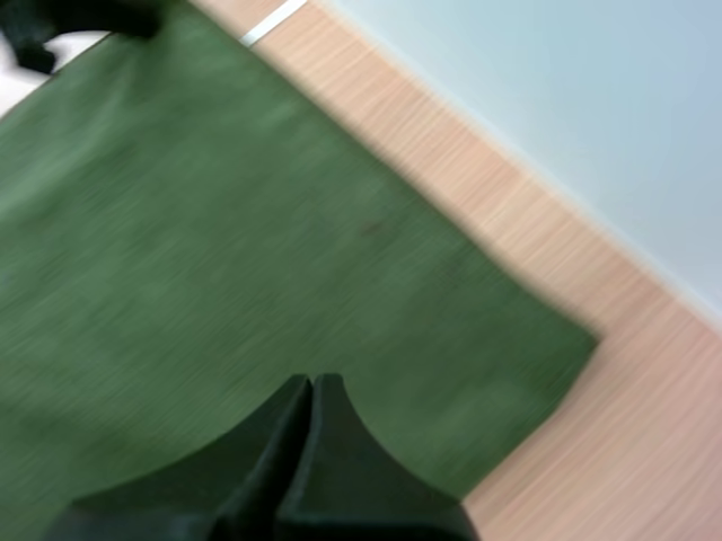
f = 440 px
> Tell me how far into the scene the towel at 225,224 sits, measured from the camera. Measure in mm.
250 millimetres
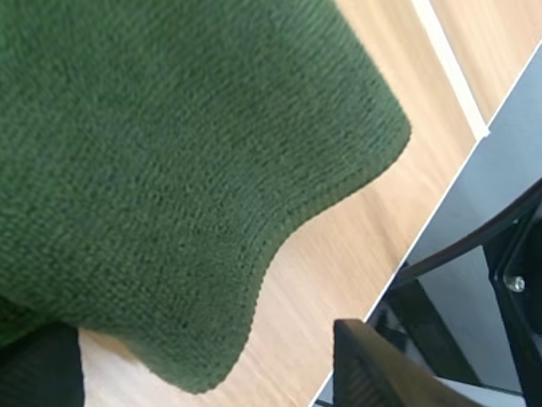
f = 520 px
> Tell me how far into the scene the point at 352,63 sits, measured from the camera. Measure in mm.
135 millimetres
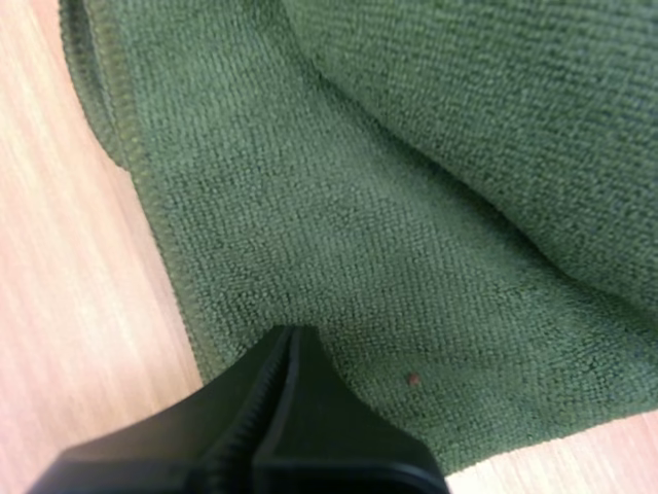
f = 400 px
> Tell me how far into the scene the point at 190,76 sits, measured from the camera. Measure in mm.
125 millimetres
